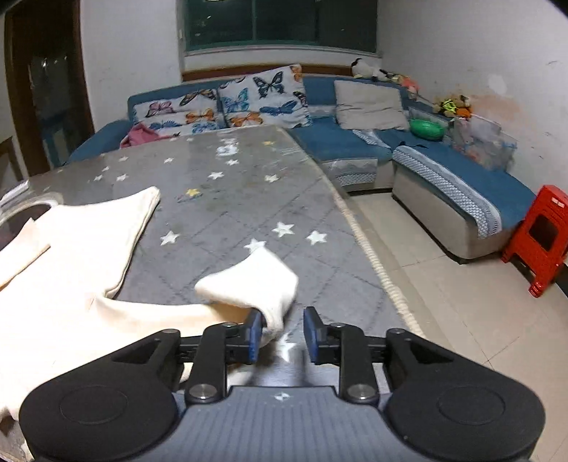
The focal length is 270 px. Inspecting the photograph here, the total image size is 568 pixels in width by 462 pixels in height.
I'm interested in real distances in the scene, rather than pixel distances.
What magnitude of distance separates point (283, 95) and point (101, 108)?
1.455 meters

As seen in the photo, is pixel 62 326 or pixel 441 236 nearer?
pixel 62 326

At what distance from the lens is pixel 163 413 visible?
42mm

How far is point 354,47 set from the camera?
8.010 ft

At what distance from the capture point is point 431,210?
1.307 metres

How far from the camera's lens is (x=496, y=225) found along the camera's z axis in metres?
0.962

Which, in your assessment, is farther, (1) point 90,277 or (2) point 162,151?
(2) point 162,151

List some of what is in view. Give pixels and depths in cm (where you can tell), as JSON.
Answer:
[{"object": "garment", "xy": [83, 287], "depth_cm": 20.5}, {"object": "blue sofa", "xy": [354, 141], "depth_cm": 159.6}, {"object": "red stool", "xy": [539, 232]}]

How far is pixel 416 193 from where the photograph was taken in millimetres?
1407

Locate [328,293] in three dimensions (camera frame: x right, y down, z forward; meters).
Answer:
(0.038, 0.052, 0.222)

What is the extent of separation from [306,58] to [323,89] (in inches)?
27.34

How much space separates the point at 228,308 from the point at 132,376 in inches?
4.81

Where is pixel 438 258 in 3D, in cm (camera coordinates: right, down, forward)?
(79.5, 13.2, 122.0)

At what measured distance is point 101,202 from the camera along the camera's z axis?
1.117 feet

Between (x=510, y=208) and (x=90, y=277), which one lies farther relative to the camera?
(x=510, y=208)

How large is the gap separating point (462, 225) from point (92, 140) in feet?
6.654

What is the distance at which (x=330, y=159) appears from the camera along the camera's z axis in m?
1.504

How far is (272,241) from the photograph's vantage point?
277 millimetres
